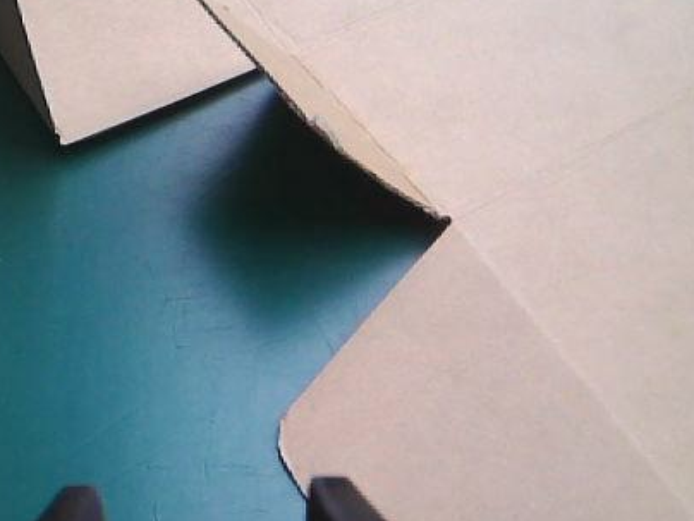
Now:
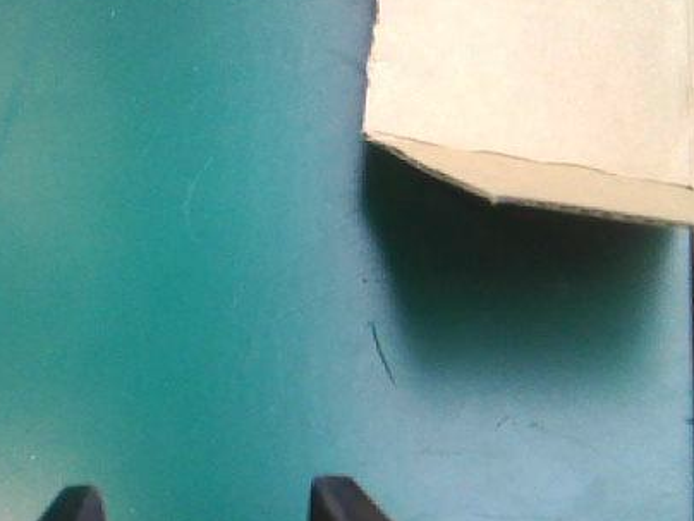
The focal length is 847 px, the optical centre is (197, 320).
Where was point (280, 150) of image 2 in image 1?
[75, 340]
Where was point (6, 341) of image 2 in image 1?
out of view
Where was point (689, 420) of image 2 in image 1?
out of view
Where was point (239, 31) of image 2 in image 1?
[42, 229]
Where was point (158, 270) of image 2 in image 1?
out of view
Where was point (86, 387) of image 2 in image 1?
out of view
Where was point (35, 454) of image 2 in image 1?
out of view
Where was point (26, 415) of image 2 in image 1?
out of view
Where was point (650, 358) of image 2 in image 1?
out of view
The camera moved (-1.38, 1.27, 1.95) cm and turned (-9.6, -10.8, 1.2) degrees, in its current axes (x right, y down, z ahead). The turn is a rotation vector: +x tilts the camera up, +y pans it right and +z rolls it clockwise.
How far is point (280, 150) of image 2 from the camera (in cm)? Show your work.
In image 1: (75, 340)
Lens distortion: small
Without the rotation = (75, 340) rotated by (9.6, 10.8, -1.2) degrees = (234, 198)
Disparity in y = 198 - 150 = 48 px
Pixels from centre = 198 - 320 = -122 px
Depth = (focal length * move down - pixels from centre * move ahead) / disparity = (847 * 1.27 - (-122) * 1.95) / 48 = (1075.69 - (-237.9)) / 48 = 1313.59 / 48 = 27.4 cm
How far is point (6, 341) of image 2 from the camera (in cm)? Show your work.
In image 1: out of view, so can't triangulate
Estimated depth ~ 26.8 cm
